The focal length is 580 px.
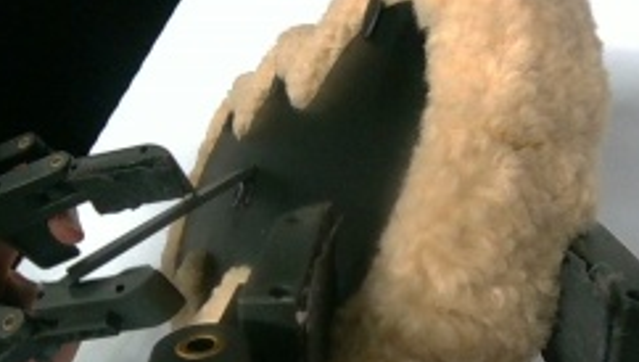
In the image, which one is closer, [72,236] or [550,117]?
[550,117]

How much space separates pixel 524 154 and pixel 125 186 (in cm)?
17.4

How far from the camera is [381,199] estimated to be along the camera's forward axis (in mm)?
97

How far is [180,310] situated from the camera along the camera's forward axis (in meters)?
0.195

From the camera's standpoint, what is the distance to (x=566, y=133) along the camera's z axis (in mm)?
81

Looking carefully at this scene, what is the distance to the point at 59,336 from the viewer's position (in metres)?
0.190

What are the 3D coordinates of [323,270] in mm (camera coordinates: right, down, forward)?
(1, 14, 87)

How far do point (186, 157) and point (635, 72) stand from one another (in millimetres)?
297

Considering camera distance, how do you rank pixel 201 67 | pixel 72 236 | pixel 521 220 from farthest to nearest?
1. pixel 201 67
2. pixel 72 236
3. pixel 521 220

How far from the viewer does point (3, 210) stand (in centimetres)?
22.6

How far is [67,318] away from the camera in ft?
0.612

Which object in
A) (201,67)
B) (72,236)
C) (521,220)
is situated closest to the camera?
(521,220)

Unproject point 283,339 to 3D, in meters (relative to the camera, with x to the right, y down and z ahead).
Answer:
(-0.004, 0.020, 0.073)

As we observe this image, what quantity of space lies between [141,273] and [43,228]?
0.257 ft

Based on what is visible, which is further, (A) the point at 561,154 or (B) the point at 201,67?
(B) the point at 201,67

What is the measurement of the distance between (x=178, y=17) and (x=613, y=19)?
1.323 ft

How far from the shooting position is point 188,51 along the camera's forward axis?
49.5 cm

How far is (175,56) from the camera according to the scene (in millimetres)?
507

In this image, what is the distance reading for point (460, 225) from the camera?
82 mm

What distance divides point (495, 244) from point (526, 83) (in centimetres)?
2.3

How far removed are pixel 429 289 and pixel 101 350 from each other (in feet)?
1.143

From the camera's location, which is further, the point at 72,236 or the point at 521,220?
the point at 72,236

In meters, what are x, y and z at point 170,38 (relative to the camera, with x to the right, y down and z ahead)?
(-0.130, -0.125, 0.535)
